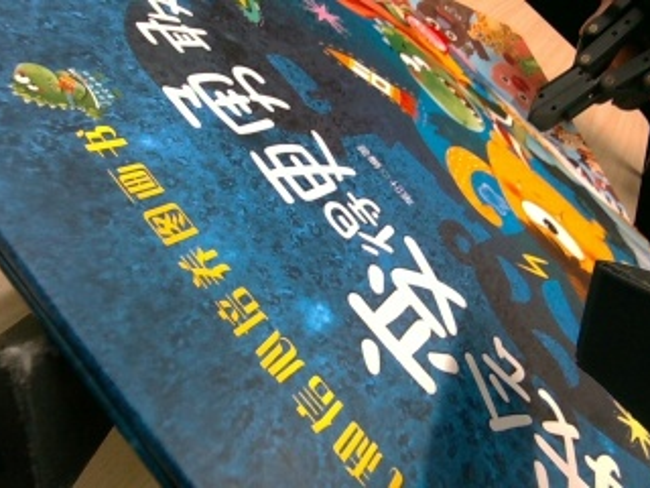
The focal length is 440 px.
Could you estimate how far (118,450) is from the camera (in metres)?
0.133

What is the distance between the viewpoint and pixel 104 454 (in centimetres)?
13.1

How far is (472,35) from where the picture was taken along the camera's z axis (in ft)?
1.092

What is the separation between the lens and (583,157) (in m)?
0.308

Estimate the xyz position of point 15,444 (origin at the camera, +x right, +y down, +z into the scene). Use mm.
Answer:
(-39, 25, 55)

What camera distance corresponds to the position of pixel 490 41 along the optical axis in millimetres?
343

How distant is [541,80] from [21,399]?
1.289 ft

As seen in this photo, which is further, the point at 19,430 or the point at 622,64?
the point at 622,64

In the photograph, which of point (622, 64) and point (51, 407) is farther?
point (622, 64)

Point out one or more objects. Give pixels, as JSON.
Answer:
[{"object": "cover", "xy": [303, 253]}]

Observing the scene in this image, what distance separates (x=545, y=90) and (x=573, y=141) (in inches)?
2.42

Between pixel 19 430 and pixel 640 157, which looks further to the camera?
pixel 640 157

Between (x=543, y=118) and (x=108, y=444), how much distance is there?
11.08 inches

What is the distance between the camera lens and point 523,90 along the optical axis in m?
0.322

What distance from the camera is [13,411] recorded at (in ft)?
0.176

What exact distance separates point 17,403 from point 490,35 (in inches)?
15.34

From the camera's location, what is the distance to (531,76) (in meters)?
0.344

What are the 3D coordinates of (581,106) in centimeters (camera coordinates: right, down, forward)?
(16.0, -8.5, 27.2)
